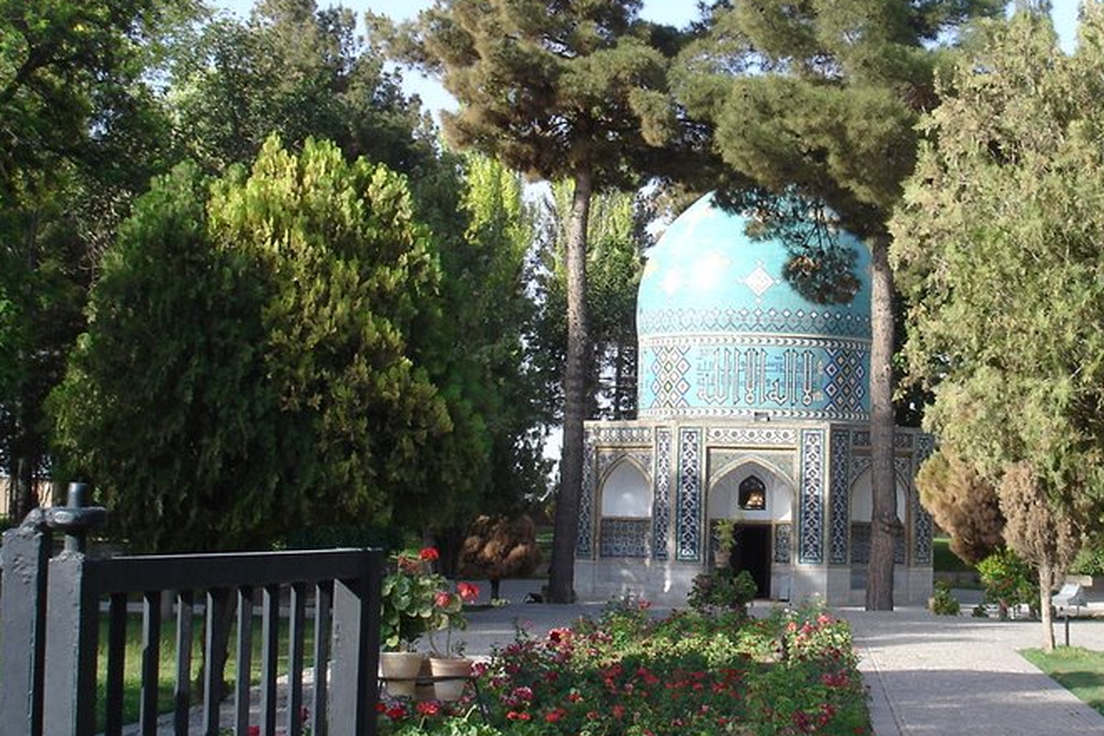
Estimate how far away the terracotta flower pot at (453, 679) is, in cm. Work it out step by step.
Opposite edges: (450, 655), (450, 703)
Actual span ≈ 17.3 cm
Span in the image = 703 - 655 = 48 px
Focal length ≈ 1760 px
Distance from the camera = focal length * actual span / span in the image = 1760 * 17.3 / 48 = 634.3 cm
